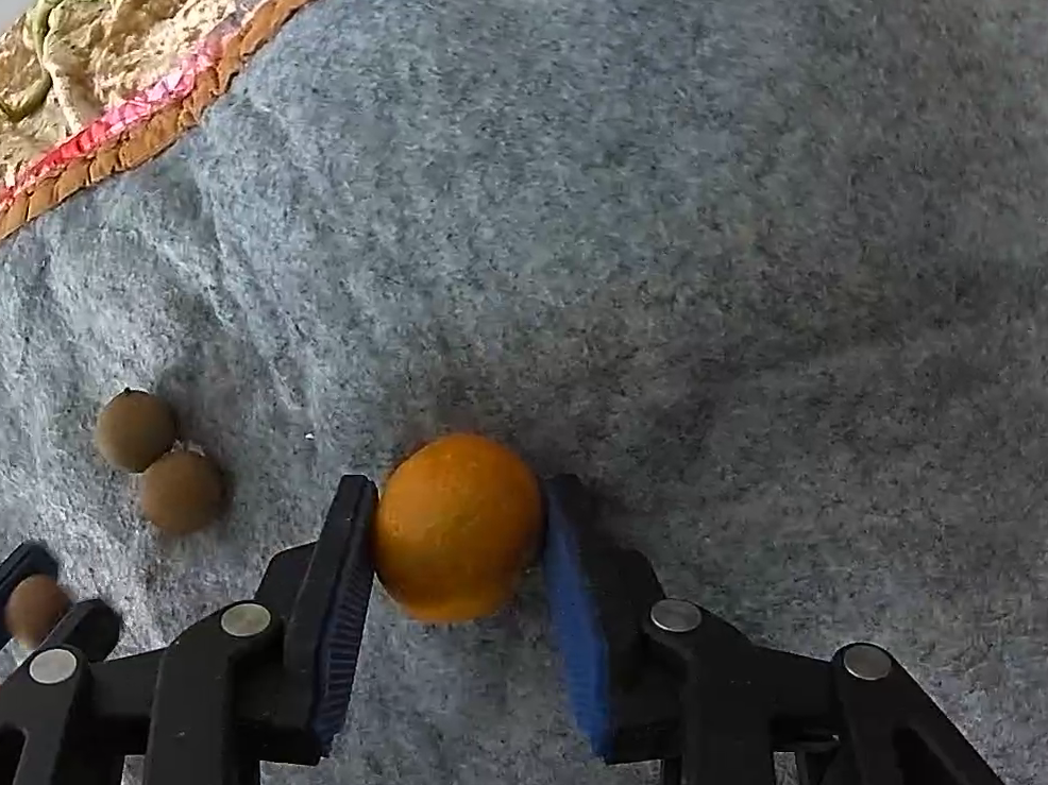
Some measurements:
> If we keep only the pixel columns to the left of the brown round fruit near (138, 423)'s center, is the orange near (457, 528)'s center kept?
no
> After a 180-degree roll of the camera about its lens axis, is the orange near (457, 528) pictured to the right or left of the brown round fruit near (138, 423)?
left
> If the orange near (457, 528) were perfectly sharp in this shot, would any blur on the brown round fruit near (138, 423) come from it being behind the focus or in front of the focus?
behind the focus
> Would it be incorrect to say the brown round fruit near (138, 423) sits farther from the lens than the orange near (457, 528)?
no
